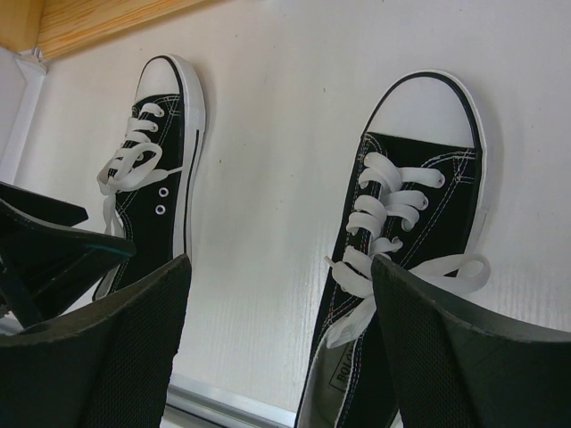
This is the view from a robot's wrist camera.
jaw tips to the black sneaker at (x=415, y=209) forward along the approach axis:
0.053m
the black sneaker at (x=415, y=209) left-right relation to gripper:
right
